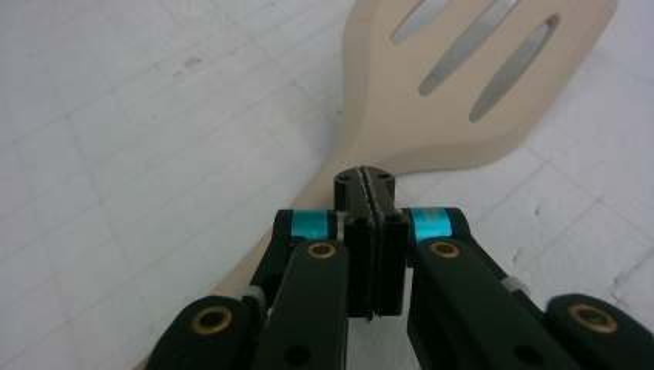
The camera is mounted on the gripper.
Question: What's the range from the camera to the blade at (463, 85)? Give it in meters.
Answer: 0.124 m.

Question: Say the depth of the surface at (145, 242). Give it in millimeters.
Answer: 122 mm.

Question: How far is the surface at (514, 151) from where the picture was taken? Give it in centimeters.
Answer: 12.3 cm.

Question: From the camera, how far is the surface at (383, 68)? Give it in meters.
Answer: 0.125 m.

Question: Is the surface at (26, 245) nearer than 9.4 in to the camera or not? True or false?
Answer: True.

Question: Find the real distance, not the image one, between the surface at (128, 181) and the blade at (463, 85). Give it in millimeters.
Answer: 136 mm.

